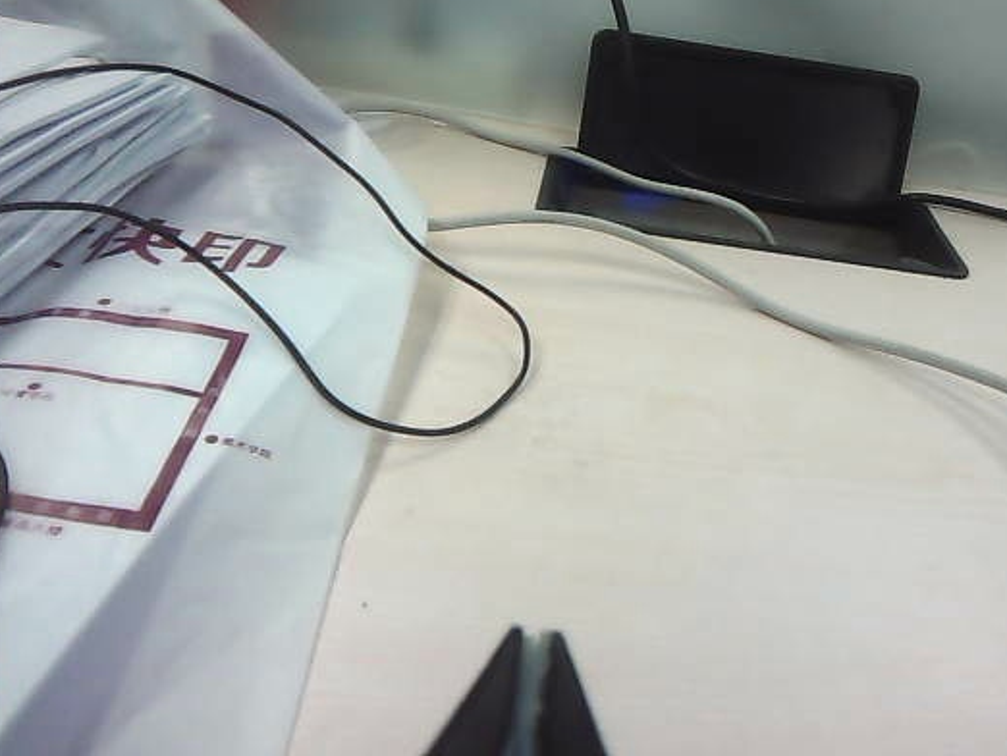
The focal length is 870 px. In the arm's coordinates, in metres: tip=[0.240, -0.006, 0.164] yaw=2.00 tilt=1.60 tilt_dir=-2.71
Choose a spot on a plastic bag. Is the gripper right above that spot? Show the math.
Plastic bag: pixel (161, 407)
Spot straight below the gripper: below the image
Gap right in the image ≈ -0.134 m
Gap up in the image ≈ 0.173 m
Image right, in the arm's axes = (cos(yaw), sin(yaw)) = (cos(2.00), sin(2.00)) = (-0.416, 0.909)
Image up, in the arm's axes = (-sin(yaw), cos(yaw)) = (-0.909, -0.416)
Move = gap right × image right + gap up × image up = -0.134 × (-0.416, 0.909) + 0.173 × (-0.909, -0.416) = (-0.102, -0.194) m
Target = tip + move = (0.240, -0.006) + (-0.102, -0.194) = (0.138, -0.200) m
Distance to move = √((-0.102)² + (-0.194)²) = 0.219 m
Lined up (within 0.02 m)? 0.219 ≥ 0.02, so no
